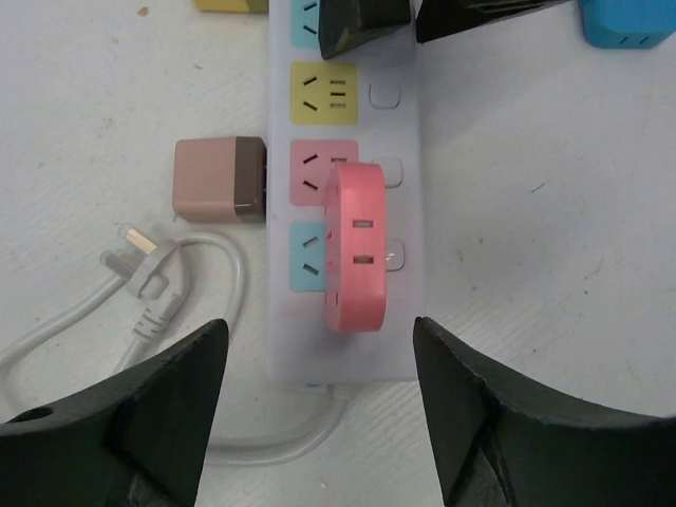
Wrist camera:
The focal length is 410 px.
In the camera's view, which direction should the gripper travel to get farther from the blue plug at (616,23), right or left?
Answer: left
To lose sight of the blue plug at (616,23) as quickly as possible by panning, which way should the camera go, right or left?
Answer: left
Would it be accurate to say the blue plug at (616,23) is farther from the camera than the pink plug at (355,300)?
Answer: yes
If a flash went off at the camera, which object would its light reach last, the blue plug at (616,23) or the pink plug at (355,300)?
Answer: the blue plug
